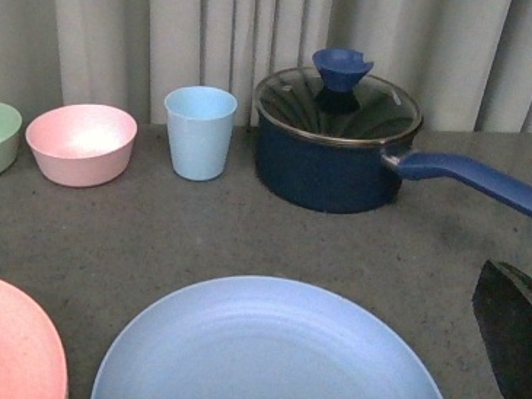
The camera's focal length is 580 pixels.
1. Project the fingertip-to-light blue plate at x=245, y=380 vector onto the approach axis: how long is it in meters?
0.188 meters
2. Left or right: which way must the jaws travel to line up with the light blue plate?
right
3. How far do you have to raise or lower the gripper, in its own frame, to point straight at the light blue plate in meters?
0.269 meters down
